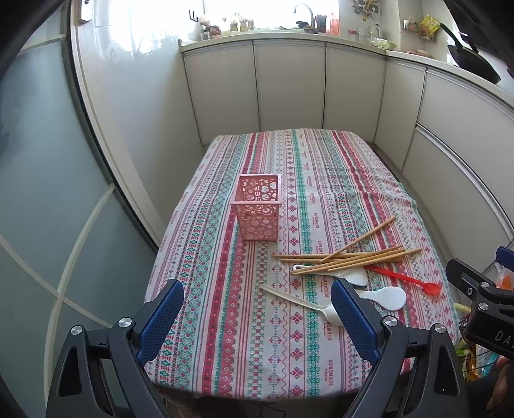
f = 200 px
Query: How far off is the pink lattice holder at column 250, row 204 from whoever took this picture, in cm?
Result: 29.6 centimeters
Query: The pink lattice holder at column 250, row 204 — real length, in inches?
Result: 4.7 inches
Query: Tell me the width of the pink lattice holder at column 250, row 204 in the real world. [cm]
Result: 7.0 centimeters
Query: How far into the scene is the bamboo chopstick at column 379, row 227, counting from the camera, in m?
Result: 0.365 meters
